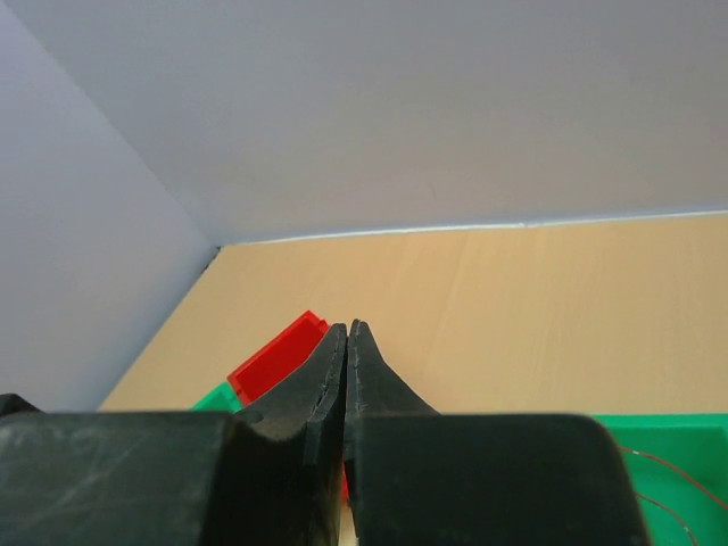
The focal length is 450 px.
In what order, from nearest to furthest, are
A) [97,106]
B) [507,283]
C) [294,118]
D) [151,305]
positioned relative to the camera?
1. [507,283]
2. [294,118]
3. [97,106]
4. [151,305]

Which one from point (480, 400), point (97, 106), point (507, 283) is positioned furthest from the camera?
point (97, 106)

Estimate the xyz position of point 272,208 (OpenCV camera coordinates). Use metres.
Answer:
(-0.158, -0.114, 0.760)

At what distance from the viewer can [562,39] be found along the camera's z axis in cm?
41.3

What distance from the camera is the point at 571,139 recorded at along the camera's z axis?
485 mm

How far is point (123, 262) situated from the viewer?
75.9 centimetres

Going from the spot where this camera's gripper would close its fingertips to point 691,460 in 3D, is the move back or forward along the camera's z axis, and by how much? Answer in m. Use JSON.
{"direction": "forward", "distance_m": 0.151}

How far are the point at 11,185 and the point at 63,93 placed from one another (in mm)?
164

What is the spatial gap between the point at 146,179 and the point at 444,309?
23.06 inches

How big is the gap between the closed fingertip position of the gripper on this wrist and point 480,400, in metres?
0.33

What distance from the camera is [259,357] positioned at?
19.52 inches

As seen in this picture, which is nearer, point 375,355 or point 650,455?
point 375,355

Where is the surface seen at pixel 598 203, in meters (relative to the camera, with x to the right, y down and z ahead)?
(0.278, -0.088, 0.534)

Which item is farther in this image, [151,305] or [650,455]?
[151,305]

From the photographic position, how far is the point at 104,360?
2.403 ft

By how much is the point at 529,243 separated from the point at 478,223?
0.09m

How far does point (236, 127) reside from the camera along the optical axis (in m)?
0.65

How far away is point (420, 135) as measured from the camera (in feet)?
1.80

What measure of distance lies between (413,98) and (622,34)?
21.1 centimetres

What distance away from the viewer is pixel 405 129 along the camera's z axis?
0.55 m

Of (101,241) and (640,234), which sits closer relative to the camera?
(640,234)

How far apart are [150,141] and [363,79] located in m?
0.41

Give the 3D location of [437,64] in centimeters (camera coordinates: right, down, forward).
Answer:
(7.5, -22.4, 47.2)

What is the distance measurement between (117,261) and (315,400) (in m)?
0.79

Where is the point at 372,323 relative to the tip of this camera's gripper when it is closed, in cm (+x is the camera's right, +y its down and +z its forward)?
(1.3, 4.1, 42.6)

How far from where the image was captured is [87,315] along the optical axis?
710mm

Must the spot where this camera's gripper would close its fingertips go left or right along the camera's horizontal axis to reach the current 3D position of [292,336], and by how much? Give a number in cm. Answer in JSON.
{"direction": "left", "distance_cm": 7.8}
